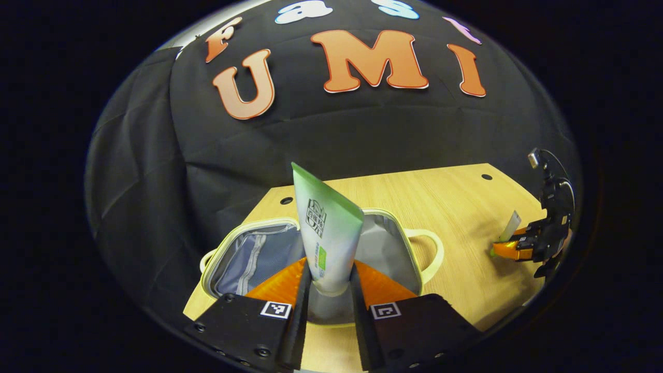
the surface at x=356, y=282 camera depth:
10.1 cm
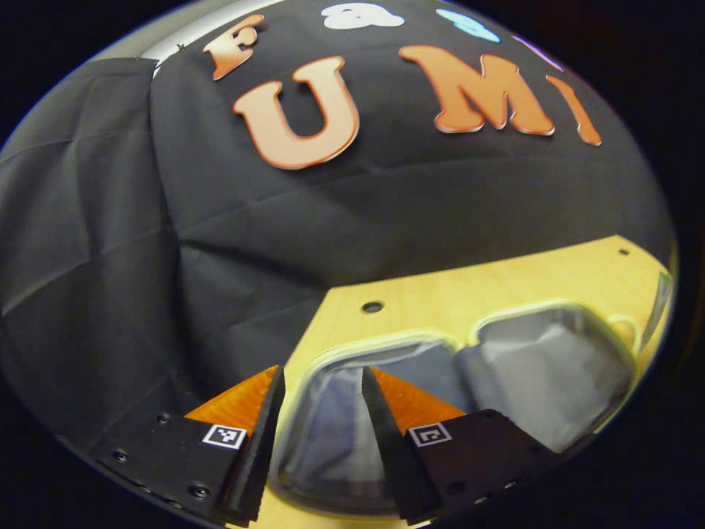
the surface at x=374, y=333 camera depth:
45.6 cm
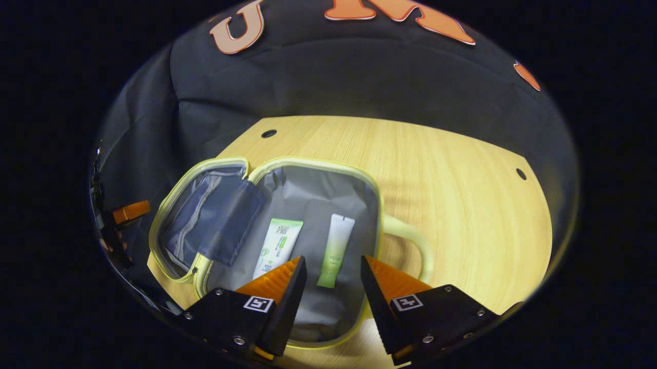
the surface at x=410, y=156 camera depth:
34.2 cm
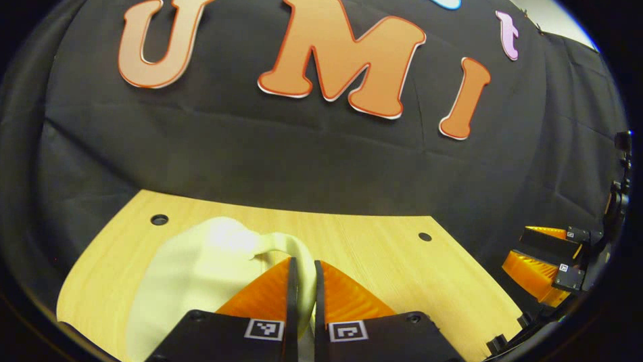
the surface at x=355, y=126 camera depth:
53.6 cm
